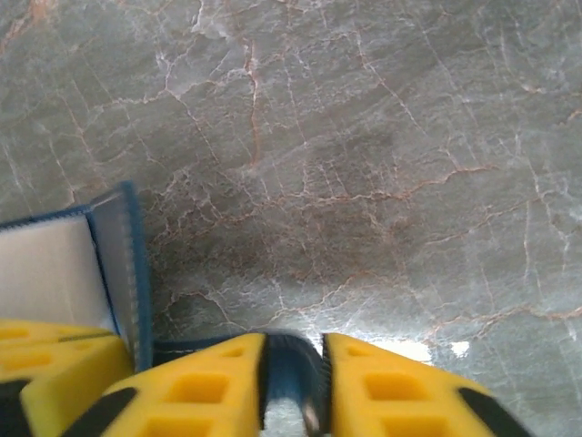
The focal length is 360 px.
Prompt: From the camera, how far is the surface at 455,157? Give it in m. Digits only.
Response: 0.119

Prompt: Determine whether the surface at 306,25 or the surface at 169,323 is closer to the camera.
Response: surface at 306,25

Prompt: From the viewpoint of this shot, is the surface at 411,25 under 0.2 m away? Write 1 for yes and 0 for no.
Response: 1

